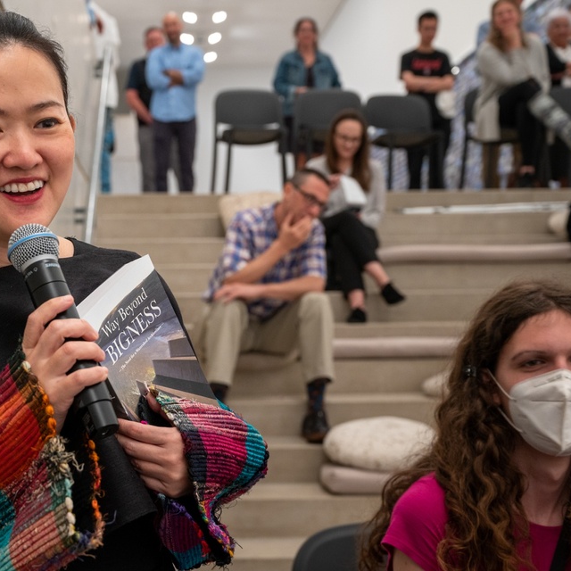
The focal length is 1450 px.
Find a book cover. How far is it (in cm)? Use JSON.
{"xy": [142, 338], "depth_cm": 154.2}
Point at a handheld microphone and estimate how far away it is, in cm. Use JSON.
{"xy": [45, 288], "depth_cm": 148.5}
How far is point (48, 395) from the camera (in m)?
1.472
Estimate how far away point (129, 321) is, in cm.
153.5
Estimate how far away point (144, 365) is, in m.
1.540
